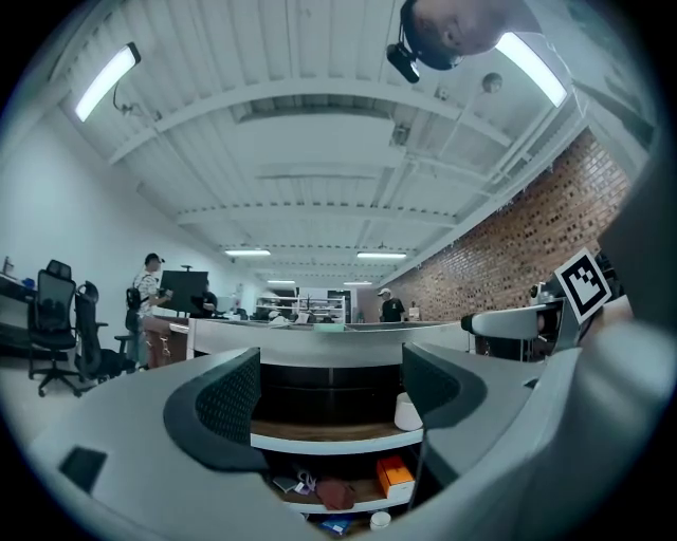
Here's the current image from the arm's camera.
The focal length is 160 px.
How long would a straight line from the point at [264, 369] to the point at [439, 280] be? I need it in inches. That's roughly 147.4 in.
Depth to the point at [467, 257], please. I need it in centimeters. The point at [467, 257] sits about 246.5 cm away.
